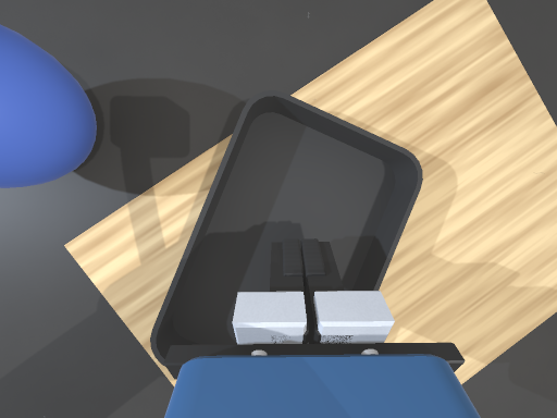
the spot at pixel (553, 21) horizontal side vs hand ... right
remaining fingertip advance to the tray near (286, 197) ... 31 mm
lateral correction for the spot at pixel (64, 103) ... left
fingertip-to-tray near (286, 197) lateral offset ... left by 6 mm
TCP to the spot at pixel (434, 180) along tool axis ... 46 mm
